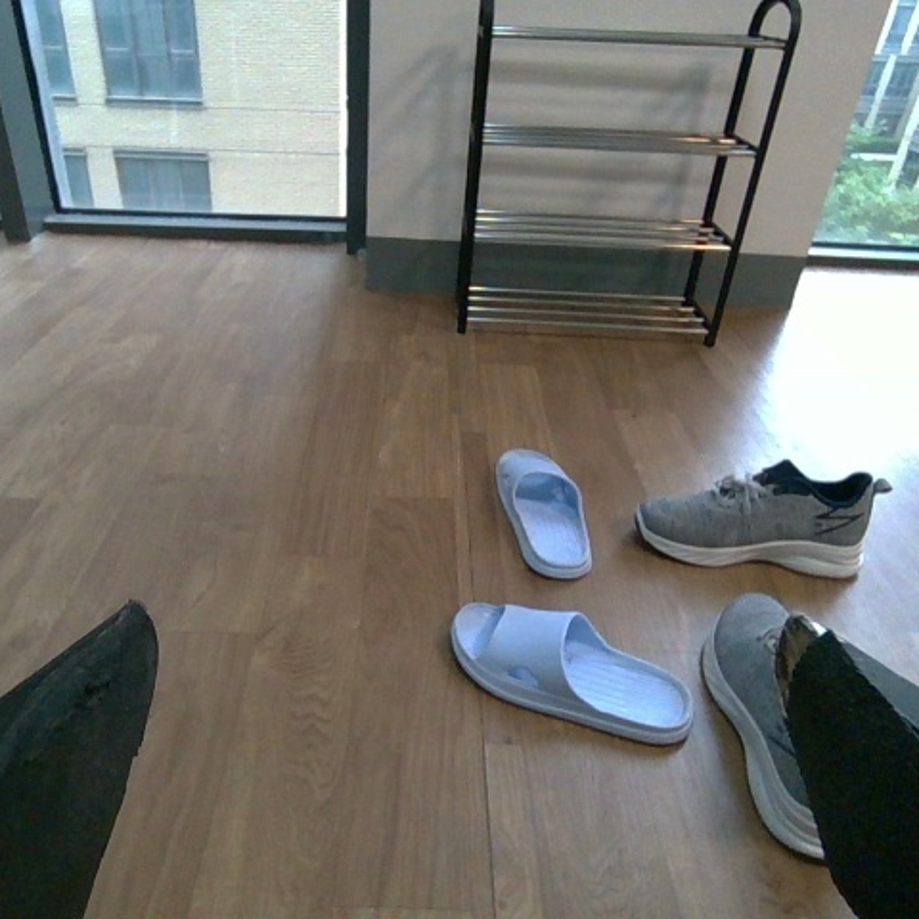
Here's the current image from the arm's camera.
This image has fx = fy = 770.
measured depth of the slipper located at (538, 659): 0.707 meters
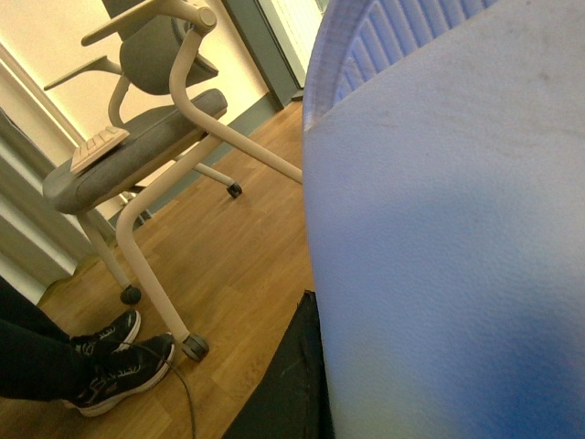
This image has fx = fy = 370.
measured depth of the black sneaker located at (131, 370): 0.800 meters
